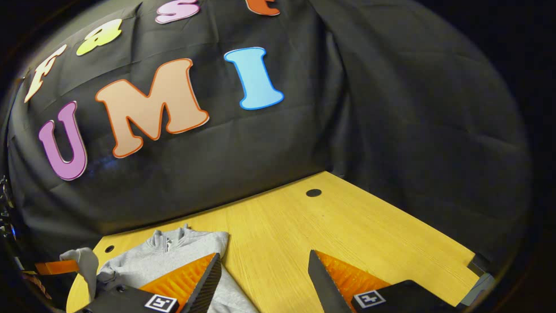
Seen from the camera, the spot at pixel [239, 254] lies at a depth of 0.370 m.
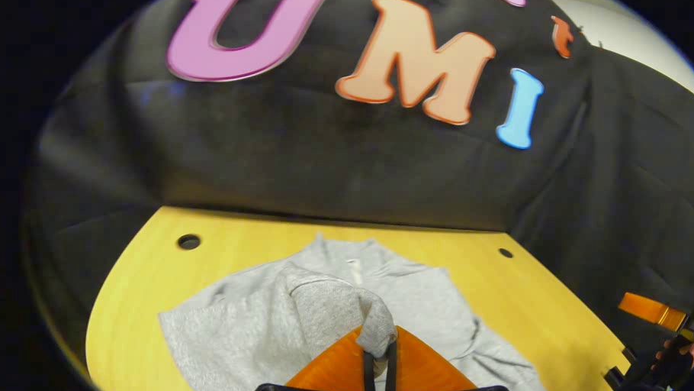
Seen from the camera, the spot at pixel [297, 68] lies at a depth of 0.387 m.
